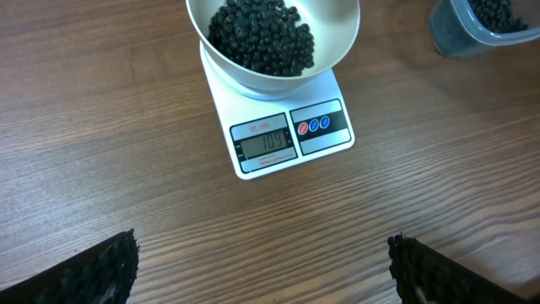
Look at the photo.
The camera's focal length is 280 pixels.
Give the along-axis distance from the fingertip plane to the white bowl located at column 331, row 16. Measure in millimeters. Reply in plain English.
Counting only the direction the gripper points, the white bowl located at column 331, row 16 is ahead of the jaw tips by 273 mm.

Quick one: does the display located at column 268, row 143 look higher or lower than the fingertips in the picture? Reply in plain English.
In the picture, the display located at column 268, row 143 appears higher than the fingertips.

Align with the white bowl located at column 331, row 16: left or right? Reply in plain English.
Aligning the TCP with the white bowl located at column 331, row 16 requires a shift to the right.

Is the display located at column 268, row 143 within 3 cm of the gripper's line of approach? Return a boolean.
false

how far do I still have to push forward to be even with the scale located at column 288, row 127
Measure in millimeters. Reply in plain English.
Depth-wise, along the approach, the scale located at column 288, row 127 lies in front of the fingers by 229 mm.

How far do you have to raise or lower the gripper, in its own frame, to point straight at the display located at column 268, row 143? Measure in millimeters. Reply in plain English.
In the tool frame, the vertical correction needed to align with the display located at column 268, row 143 is 56 mm down.

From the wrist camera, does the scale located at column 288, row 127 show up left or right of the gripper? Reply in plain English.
For alignment with the scale located at column 288, row 127, the direction of travel is right.

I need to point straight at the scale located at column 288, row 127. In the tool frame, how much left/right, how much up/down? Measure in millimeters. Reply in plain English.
To line the gripper up with the scale located at column 288, row 127 in its own frame, it should move 20 mm right and 42 mm down.

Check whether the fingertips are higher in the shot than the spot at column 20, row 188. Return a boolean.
False.

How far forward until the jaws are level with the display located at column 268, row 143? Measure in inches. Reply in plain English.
Ignoring sideways offset, the display located at column 268, row 143 is ahead of the fingertips along the approach axis by 8.5 in.

